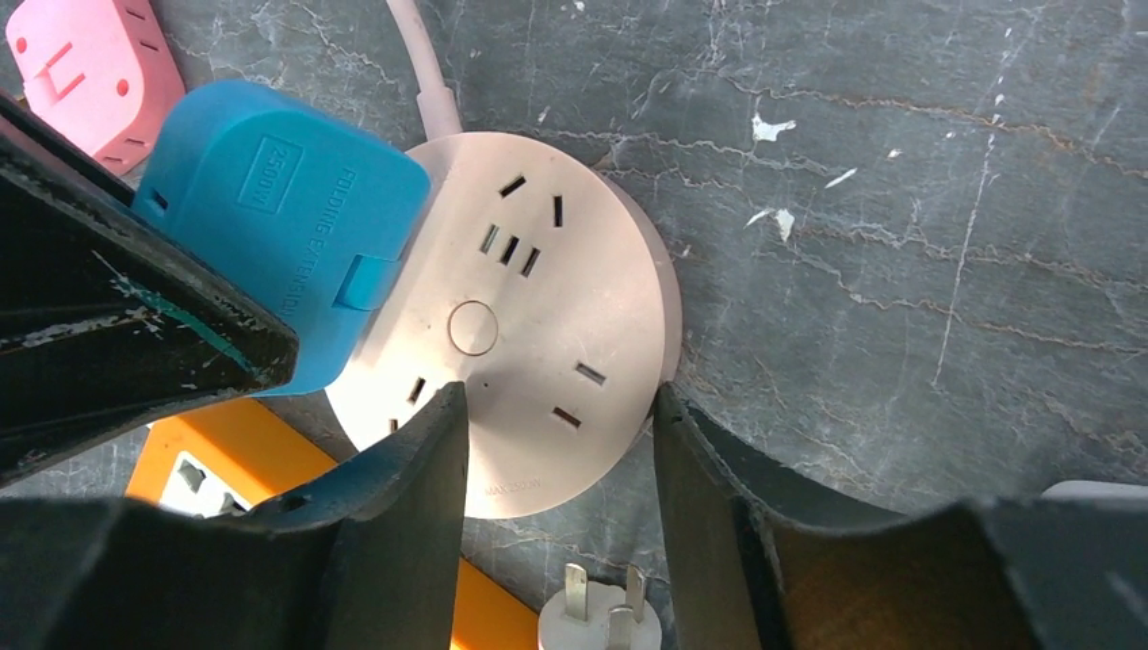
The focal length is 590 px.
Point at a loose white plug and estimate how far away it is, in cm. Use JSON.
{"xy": [594, 616], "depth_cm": 16.5}
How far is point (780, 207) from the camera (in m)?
0.154
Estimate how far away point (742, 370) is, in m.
0.160
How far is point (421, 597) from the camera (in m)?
0.091
